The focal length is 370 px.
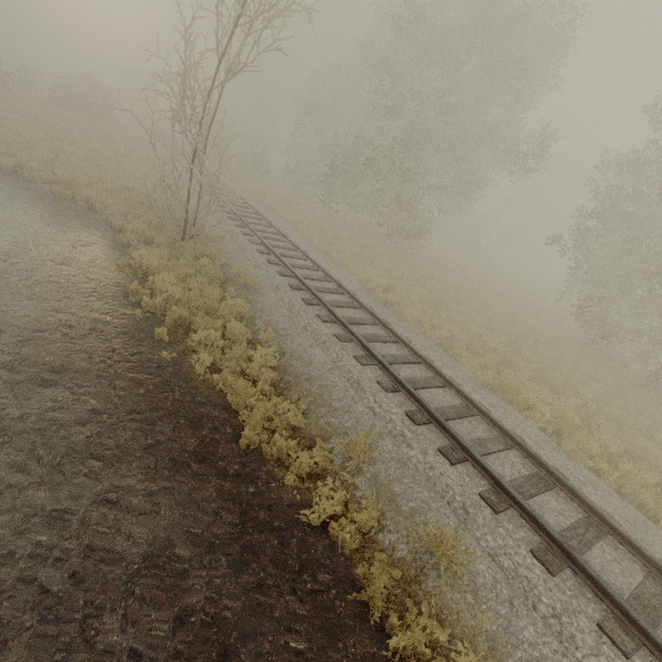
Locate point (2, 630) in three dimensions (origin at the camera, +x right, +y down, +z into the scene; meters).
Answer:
(-3.08, 2.82, 3.37)

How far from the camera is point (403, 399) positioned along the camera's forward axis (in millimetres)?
7763

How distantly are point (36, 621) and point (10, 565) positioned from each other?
0.70 metres

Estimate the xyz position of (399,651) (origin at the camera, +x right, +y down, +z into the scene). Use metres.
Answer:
(0.77, 3.61, 4.01)

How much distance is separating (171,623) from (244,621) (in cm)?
77

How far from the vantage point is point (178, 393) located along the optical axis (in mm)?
6793

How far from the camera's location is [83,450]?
17.1 feet

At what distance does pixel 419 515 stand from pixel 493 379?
647cm

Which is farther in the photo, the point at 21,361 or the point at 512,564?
the point at 21,361

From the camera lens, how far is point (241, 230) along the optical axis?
1504 centimetres

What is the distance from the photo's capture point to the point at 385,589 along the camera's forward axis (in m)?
4.70

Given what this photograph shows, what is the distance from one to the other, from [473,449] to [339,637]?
3.74 metres

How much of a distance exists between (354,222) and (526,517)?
26212mm

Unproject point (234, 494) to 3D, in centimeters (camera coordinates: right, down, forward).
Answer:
(-142, 241, 533)

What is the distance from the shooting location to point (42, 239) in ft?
34.6

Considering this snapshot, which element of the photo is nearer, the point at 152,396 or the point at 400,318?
the point at 152,396

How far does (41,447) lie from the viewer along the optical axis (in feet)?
16.6

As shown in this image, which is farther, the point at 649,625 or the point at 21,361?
the point at 21,361

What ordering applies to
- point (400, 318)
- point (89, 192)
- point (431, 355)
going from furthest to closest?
point (89, 192), point (400, 318), point (431, 355)

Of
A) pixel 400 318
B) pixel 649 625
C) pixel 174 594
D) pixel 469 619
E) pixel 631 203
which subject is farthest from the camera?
pixel 631 203

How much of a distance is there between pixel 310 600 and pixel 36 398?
5120mm

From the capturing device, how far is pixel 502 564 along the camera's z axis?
499 centimetres
